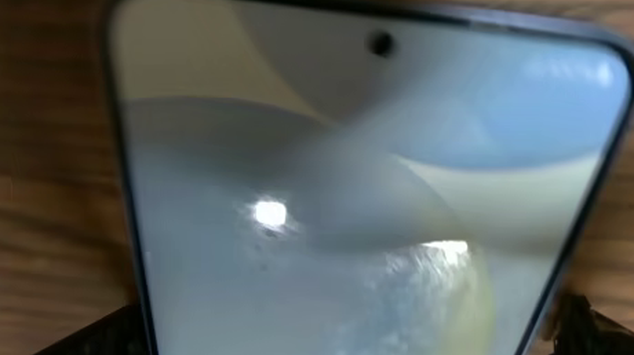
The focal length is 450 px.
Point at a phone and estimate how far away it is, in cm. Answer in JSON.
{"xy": [368, 142], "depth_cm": 7.4}
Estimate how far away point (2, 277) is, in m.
0.092
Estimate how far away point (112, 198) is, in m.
0.083
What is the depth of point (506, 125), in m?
0.073
